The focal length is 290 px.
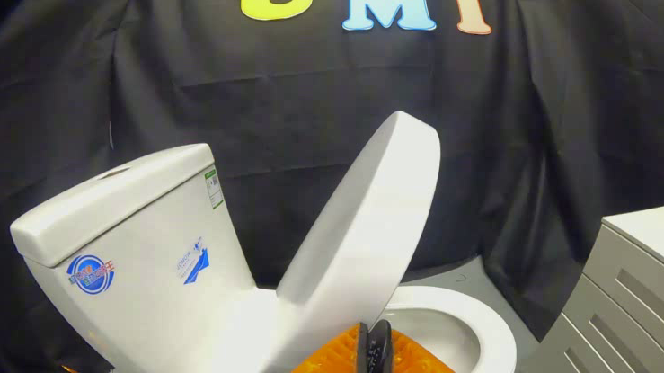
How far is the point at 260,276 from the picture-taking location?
44.30 inches

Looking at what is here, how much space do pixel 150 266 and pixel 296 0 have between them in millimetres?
1075

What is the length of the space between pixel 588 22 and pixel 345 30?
34.97 inches

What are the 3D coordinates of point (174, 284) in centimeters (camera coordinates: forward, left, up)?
(28.2, 18.3, -12.0)

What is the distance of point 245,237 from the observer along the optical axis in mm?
1066

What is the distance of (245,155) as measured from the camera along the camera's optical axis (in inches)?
38.79

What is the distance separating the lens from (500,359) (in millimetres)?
285

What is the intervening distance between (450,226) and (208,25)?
4.352ft

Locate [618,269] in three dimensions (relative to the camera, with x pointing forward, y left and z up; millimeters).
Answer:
(265, -425, -137)

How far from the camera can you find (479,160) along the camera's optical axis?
40.77 inches

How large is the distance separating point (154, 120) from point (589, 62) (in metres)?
1.53

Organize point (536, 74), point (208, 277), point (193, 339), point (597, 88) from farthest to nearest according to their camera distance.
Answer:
point (536, 74), point (597, 88), point (208, 277), point (193, 339)

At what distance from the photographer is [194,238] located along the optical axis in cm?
34.0

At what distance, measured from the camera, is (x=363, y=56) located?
36.18 inches

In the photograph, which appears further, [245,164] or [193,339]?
[245,164]

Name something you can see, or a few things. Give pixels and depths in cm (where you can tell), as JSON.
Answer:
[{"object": "lid", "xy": [366, 228]}, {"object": "grey cabinet", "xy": [648, 292]}, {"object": "seat", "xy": [487, 333], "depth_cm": 33.6}, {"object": "tank", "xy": [137, 248], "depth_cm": 24.0}]

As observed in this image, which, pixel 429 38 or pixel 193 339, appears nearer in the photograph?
pixel 193 339

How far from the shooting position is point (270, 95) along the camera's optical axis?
37.13 inches
